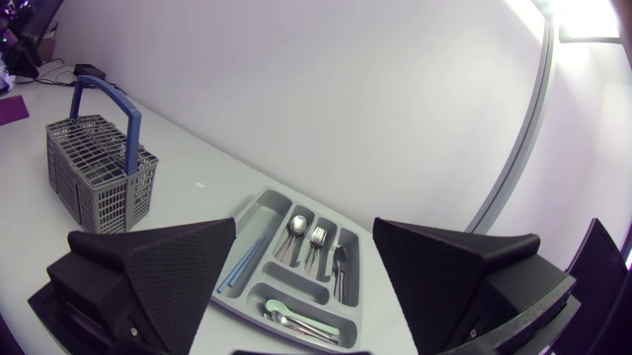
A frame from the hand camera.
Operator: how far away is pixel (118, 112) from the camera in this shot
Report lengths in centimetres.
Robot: 59.4 centimetres.
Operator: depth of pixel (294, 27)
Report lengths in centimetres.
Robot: 65.1 centimetres.
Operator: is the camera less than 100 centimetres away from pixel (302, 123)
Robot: Yes.
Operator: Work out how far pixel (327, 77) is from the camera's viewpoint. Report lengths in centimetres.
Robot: 69.0 centimetres.
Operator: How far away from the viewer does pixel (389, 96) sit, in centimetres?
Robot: 68.3 centimetres.
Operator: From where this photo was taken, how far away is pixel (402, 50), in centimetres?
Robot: 63.5 centimetres.
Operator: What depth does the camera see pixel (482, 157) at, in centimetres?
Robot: 69.1 centimetres.
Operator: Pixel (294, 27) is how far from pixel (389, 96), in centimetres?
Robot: 39.4 centimetres.
